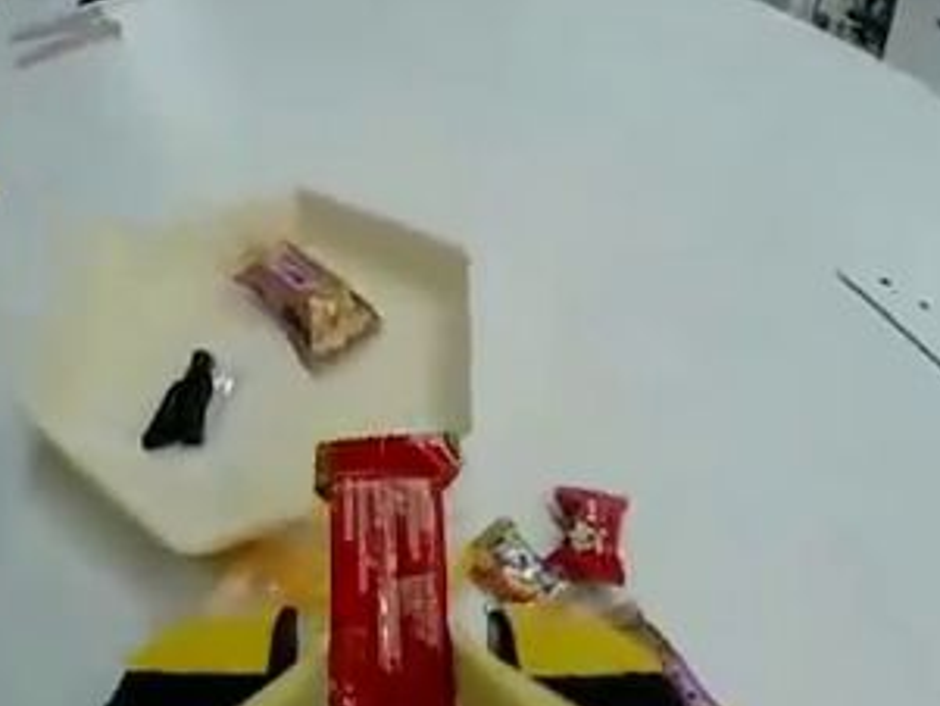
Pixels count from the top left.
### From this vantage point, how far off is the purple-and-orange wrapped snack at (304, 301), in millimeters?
310mm

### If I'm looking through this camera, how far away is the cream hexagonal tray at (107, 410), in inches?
11.2in

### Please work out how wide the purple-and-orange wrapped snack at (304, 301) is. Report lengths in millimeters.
38mm

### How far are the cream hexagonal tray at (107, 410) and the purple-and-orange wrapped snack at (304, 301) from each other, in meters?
0.108m

